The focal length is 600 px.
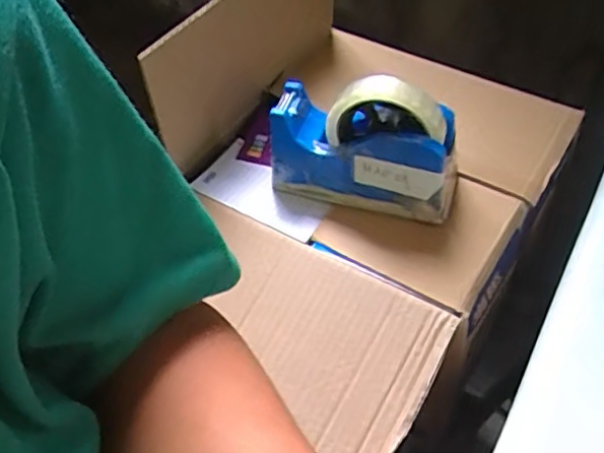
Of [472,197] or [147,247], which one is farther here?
[472,197]

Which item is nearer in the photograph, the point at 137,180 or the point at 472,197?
the point at 137,180

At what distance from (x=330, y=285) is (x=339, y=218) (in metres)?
0.072

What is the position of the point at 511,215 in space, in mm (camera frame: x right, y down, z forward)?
(182, -9, 517)

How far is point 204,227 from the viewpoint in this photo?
0.284 meters

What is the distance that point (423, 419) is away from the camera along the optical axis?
0.622 m

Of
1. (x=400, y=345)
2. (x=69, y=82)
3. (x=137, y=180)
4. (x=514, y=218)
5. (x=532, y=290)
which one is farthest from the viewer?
(x=532, y=290)

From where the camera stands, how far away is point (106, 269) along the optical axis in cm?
24.2

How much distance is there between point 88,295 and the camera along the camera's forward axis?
0.239 m

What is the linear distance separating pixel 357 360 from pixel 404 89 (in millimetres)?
212

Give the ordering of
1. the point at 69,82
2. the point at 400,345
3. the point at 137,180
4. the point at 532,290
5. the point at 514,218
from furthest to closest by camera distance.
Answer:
the point at 532,290 → the point at 514,218 → the point at 400,345 → the point at 137,180 → the point at 69,82

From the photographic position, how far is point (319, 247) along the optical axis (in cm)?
52.3

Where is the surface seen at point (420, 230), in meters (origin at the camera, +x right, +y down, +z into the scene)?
(0.104, 0.003, 0.523)

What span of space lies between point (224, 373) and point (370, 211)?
0.297 metres

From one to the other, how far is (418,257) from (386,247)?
1.18 inches

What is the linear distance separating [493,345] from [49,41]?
0.635 metres

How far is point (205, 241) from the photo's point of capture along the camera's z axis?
0.921 ft

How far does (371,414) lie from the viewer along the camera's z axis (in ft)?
1.455

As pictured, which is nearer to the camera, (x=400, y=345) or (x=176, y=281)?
(x=176, y=281)

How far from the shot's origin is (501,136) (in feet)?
2.281

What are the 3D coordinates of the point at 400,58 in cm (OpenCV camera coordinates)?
(11.2, -19.1, 68.0)

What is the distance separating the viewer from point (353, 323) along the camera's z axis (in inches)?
19.00

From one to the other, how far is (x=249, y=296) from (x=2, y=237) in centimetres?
35.0
